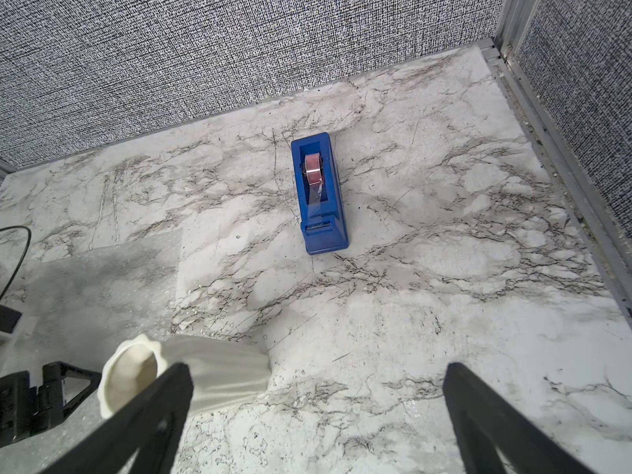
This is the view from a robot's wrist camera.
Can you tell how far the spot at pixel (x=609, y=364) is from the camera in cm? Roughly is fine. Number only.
27
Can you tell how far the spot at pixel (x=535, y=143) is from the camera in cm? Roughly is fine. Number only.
39
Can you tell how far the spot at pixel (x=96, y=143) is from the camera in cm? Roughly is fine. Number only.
65
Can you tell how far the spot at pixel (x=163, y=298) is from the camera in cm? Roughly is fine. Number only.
42
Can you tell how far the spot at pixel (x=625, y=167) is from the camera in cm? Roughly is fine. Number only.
33
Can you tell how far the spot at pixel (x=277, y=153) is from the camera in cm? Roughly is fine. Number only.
49
